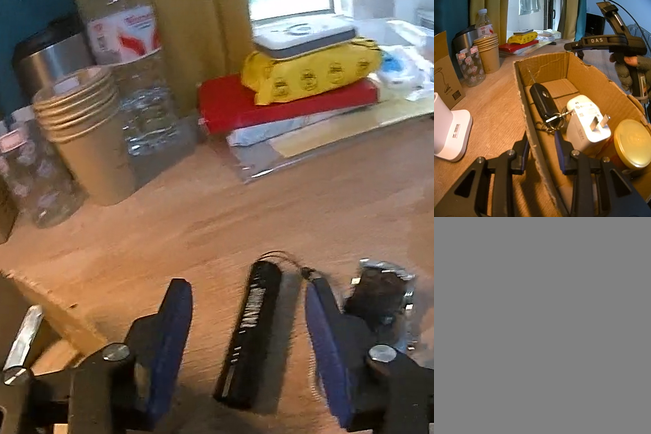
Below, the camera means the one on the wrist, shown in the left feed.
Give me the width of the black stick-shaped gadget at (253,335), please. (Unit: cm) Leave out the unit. 2.1
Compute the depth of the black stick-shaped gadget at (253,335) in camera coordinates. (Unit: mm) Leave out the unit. 168
